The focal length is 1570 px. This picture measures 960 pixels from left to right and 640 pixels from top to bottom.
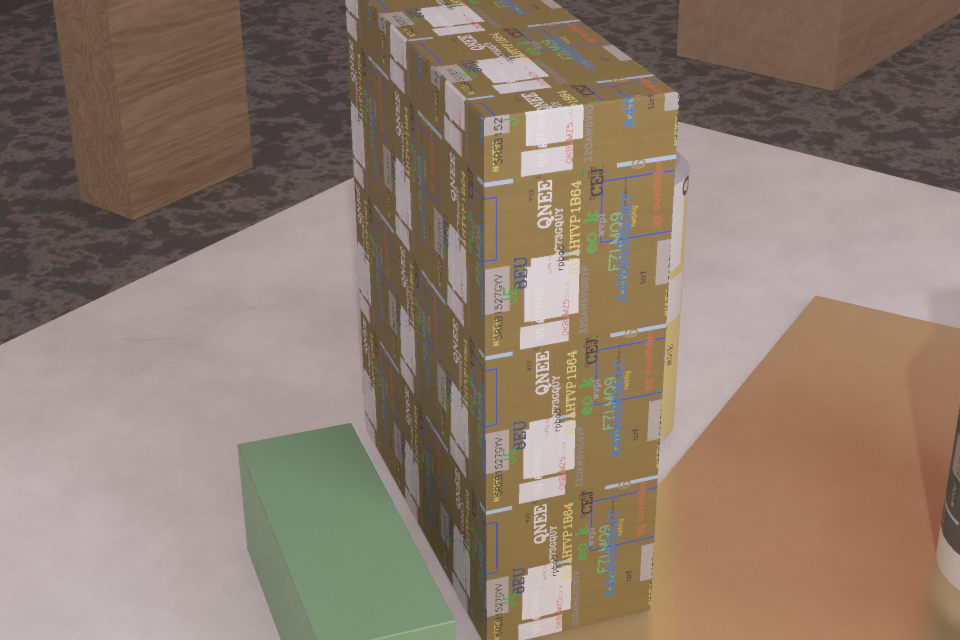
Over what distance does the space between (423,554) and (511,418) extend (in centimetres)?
12.3

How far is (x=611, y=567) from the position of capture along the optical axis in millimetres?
585

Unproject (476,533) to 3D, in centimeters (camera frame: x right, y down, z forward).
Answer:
(-0.1, 7.7, 57.0)

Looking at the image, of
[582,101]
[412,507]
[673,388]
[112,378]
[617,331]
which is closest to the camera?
[582,101]

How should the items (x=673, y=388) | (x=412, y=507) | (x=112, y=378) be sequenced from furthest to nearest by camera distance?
(x=112, y=378) > (x=673, y=388) > (x=412, y=507)

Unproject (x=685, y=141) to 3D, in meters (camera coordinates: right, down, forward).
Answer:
(0.134, -0.117, 1.029)

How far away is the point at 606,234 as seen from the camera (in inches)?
20.38

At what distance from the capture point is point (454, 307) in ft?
1.798

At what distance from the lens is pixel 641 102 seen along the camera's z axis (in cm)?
50.0

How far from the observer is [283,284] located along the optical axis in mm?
852

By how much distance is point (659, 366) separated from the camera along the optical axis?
0.550m

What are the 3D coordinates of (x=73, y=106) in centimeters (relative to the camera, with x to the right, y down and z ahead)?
(-70.0, -36.8, 271.3)

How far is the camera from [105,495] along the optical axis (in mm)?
677

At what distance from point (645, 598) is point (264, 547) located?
14.5 cm

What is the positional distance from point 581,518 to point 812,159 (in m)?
0.497

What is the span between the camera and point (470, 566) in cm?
58.5

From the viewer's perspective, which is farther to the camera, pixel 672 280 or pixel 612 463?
pixel 672 280

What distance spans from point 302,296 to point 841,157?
7.499ft

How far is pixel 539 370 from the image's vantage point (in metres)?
0.533

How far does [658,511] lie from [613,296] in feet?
0.524

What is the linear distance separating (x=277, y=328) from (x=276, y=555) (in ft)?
0.854

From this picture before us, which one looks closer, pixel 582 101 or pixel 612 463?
pixel 582 101

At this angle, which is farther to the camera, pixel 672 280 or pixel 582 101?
pixel 672 280
